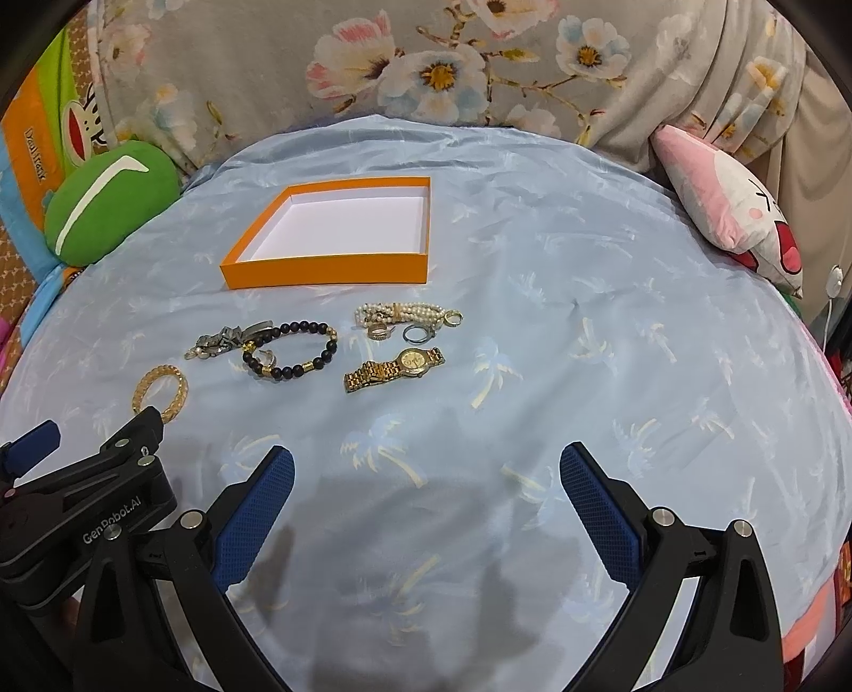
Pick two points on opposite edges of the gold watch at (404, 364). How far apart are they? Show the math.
Actual span ≈ 7.0 cm
Opposite edges: (344, 378), (442, 356)
Apparent span = √((442 - 344)² + (378 - 356)²) = 100 px
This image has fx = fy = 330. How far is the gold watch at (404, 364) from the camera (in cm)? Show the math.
Depth = focal length · actual span / apparent span = 330 · 7.0 / 100 = 23.1 cm
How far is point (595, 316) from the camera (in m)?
0.261
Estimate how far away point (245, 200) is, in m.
0.459
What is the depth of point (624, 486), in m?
0.077
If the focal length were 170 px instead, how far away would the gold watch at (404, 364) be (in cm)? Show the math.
Depth = focal length · actual span / apparent span = 170 · 7.0 / 100 = 11.9 cm
